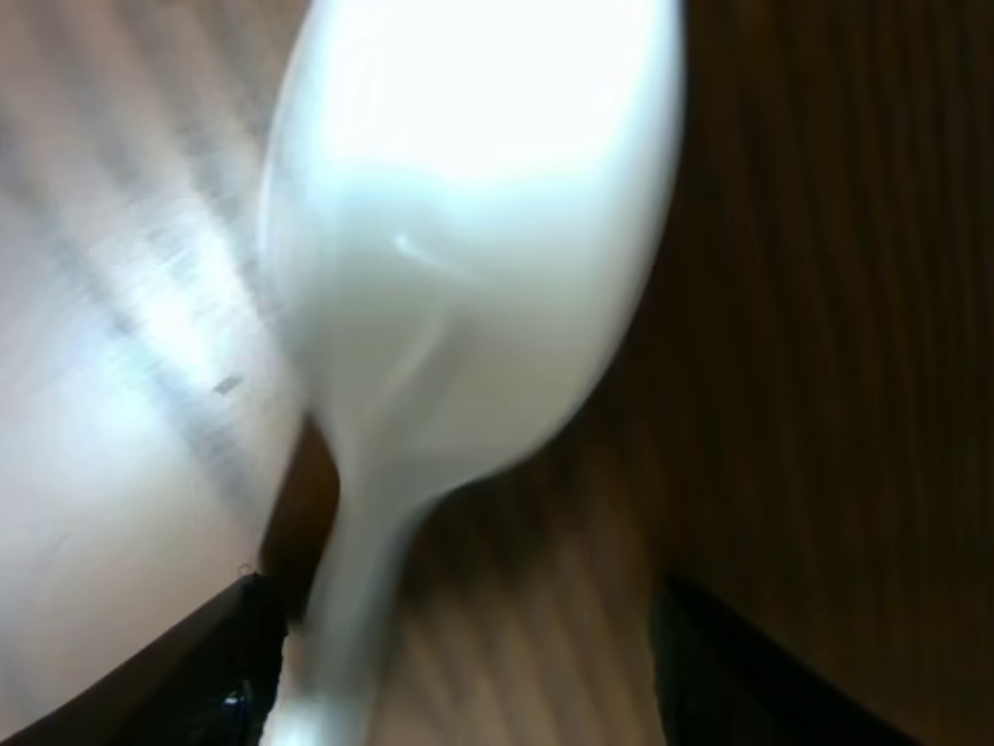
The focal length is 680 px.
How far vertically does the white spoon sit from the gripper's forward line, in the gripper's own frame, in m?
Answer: 0.065 meters up
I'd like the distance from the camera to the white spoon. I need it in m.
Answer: 0.068 meters
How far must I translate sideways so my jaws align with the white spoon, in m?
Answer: 0.003 meters to the right
